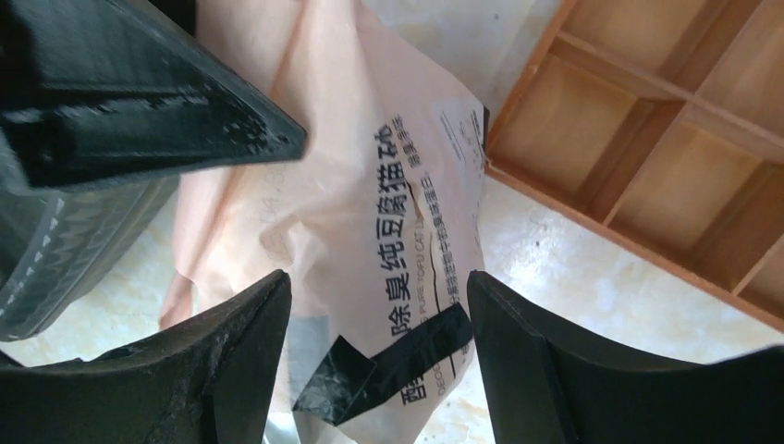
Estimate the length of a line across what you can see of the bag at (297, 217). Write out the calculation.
Physical size ~ 13.3 cm
Edges: (178, 204), (478, 238)
Size in the image = sqrt((478 - 178)**2 + (238 - 204)**2) = 302 px
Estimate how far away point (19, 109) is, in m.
0.100
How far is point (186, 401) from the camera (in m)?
0.071
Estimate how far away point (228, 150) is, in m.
0.134
